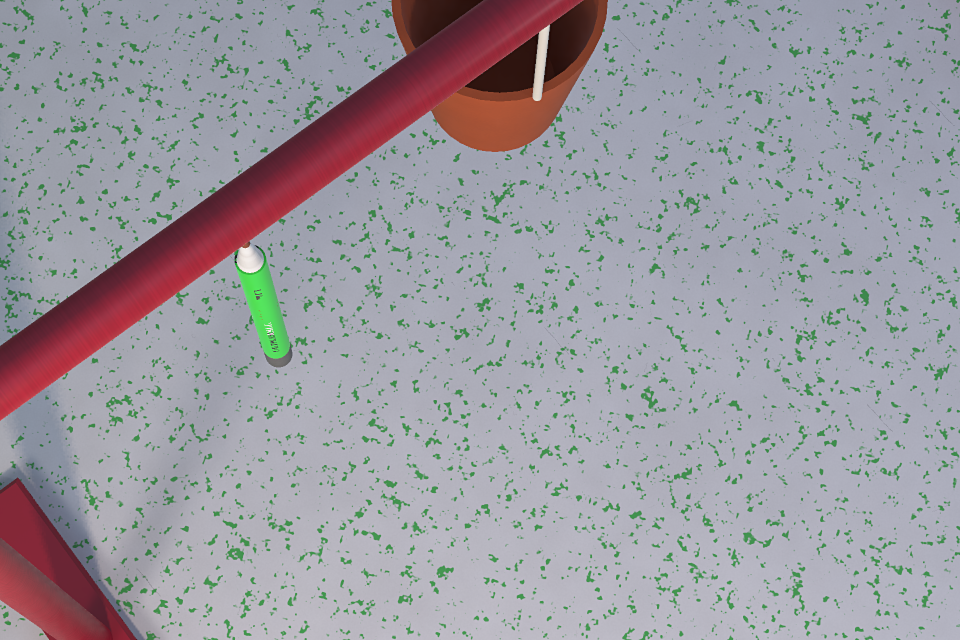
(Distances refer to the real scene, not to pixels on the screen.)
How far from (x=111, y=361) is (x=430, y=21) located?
312 millimetres

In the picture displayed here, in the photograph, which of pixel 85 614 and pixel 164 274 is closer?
pixel 164 274

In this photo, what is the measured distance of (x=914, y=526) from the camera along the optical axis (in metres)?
1.024

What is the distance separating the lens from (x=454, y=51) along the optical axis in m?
0.638

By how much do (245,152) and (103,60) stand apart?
8.1 centimetres

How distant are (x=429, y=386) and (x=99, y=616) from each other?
0.178m

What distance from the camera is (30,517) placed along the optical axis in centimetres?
100.8

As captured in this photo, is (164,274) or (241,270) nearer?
(164,274)

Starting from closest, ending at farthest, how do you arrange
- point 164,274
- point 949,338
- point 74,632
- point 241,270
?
point 164,274, point 241,270, point 74,632, point 949,338

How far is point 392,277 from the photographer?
1.050 meters

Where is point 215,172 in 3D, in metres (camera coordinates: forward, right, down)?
(1.061, -0.122, -0.068)

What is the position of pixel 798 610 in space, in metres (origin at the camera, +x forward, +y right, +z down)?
(1.014, 0.141, 0.128)

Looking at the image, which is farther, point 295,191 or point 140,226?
point 140,226

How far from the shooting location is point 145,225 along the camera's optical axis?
105.4cm

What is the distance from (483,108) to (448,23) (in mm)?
72

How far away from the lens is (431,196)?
106.0 centimetres

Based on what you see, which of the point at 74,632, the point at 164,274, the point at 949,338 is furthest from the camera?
the point at 949,338

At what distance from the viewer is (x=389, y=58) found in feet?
3.532

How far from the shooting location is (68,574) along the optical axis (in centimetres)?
100.2

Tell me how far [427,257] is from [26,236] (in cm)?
18.4

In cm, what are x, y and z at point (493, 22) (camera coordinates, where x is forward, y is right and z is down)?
(64.1, 0.4, -8.3)

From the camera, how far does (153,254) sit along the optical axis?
623 mm

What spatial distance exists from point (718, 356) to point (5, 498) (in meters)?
0.325
